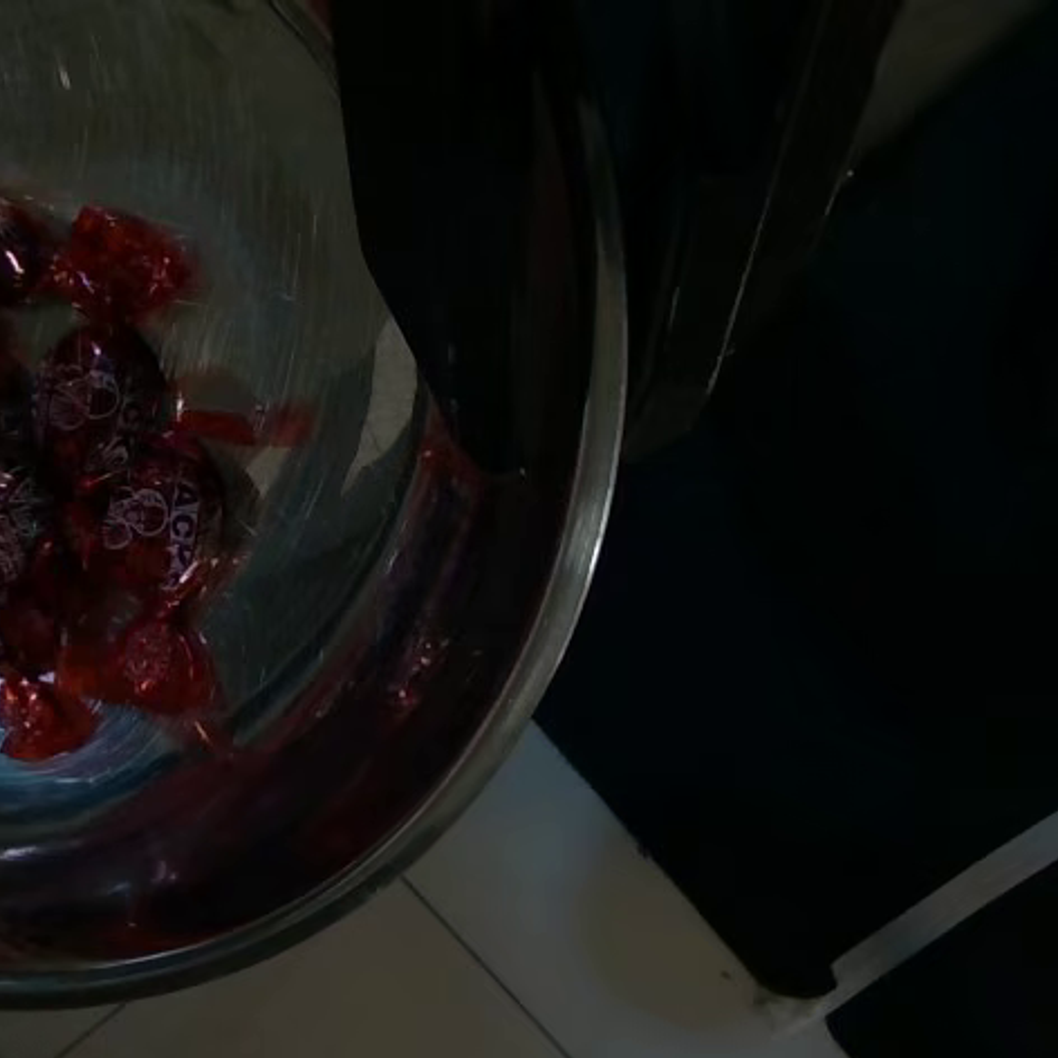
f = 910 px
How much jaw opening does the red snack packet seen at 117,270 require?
Roughly 1.7 centimetres
